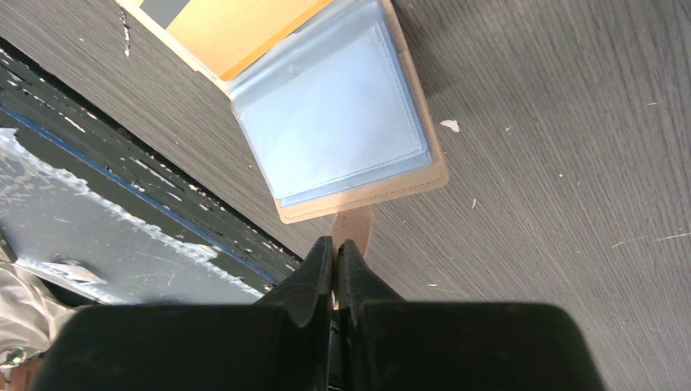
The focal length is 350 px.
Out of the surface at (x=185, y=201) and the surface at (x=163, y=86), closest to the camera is the surface at (x=163, y=86).
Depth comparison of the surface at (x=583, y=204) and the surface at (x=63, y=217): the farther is the surface at (x=63, y=217).
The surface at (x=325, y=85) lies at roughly 152 millimeters from the camera.
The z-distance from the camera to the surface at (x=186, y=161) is 259 millimeters.
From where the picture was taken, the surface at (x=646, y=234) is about 209 millimeters away.
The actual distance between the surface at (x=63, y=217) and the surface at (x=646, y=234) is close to 525 millimeters.
